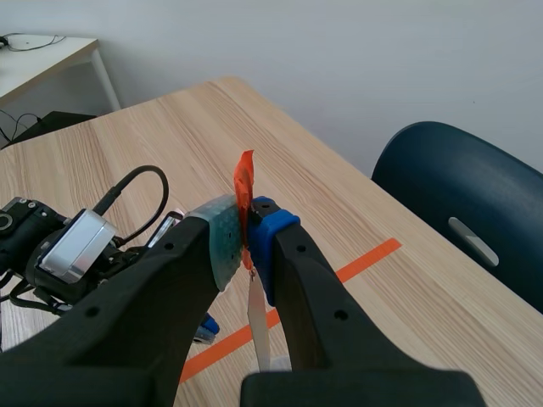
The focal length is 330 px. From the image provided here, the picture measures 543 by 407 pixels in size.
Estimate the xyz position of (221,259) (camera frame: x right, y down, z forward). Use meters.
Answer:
(-0.019, 0.019, 0.112)

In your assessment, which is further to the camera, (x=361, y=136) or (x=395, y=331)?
(x=361, y=136)

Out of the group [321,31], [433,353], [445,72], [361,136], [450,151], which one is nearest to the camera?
[433,353]

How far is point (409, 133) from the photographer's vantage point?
60.9 centimetres

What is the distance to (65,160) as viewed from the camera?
69.2 centimetres

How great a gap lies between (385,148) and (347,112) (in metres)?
0.42

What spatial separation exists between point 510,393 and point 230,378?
0.31 meters

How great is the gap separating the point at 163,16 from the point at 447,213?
1033 mm

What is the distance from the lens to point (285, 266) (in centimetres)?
8.8

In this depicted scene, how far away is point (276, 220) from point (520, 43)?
811 millimetres

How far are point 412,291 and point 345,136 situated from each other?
0.73 metres

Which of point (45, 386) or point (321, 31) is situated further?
point (321, 31)

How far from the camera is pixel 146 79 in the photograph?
1.28 m

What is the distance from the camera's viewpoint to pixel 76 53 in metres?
1.15

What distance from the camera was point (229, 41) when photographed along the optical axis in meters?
1.04

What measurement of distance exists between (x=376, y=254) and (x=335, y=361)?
45.6cm

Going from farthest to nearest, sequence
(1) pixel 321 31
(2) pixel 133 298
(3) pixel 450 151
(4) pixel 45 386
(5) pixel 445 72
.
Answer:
(1) pixel 321 31 > (5) pixel 445 72 > (3) pixel 450 151 > (2) pixel 133 298 > (4) pixel 45 386

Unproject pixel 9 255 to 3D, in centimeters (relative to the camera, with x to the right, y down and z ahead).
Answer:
(-22.9, 4.6, 28.1)

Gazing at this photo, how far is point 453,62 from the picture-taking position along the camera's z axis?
75.9 centimetres

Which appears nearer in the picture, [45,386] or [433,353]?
[45,386]

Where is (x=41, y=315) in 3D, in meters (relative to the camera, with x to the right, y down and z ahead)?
(-0.324, 0.156, 0.451)

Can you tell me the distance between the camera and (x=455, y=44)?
732 millimetres

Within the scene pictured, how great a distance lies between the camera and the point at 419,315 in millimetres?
421
